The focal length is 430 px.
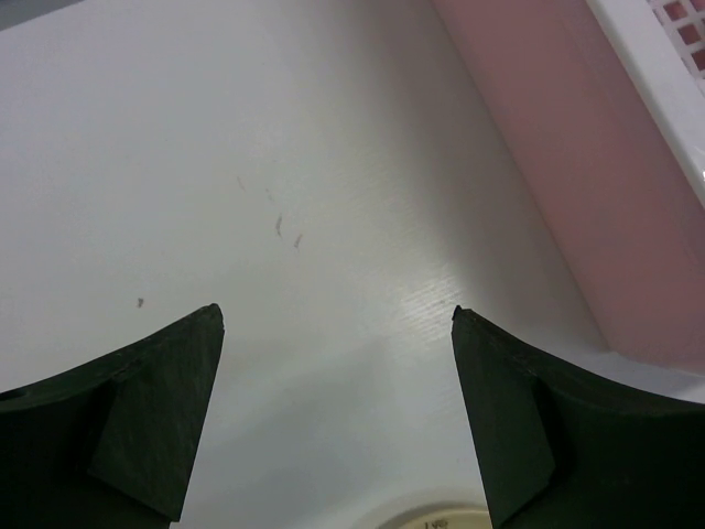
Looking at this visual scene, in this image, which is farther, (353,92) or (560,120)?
(353,92)

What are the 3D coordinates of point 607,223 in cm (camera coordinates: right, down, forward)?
(12.5, -2.1, 21.3)

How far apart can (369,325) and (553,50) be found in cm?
17.5

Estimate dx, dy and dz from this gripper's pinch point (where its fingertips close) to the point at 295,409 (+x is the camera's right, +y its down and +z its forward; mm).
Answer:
(-30, 69, 111)

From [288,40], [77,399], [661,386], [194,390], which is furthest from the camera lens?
[288,40]

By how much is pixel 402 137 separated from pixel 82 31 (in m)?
0.24

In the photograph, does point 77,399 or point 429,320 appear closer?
point 77,399

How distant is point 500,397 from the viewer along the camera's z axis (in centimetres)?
10.2

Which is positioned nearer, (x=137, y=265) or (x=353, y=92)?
(x=137, y=265)

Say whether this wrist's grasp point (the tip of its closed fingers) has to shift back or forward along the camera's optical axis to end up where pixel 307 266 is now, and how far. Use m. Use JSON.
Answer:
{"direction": "forward", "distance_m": 0.128}

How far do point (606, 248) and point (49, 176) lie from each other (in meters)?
0.35

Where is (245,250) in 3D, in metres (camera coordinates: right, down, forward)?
(-0.072, -0.009, 0.278)

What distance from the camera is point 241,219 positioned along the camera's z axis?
0.28 metres

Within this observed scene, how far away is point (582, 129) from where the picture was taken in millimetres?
199

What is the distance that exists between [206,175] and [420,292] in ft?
0.53

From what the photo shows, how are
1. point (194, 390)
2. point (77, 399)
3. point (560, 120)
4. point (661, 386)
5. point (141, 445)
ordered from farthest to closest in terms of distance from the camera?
point (661, 386) > point (560, 120) > point (194, 390) > point (141, 445) > point (77, 399)

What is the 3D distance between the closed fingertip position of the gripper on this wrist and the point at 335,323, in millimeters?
123

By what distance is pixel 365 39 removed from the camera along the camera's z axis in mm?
309

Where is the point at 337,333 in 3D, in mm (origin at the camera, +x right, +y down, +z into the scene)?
(-12, 42, 269)

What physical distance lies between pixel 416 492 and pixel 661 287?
17.1 centimetres

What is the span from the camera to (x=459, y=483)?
25.3cm

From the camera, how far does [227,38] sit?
1.009ft

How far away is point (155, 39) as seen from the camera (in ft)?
1.01

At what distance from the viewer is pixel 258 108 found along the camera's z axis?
0.30 metres

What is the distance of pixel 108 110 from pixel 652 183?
32.3 cm

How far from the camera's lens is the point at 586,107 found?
0.19m

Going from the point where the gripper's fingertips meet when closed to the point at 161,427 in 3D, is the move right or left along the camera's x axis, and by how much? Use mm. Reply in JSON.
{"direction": "left", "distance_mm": 40}
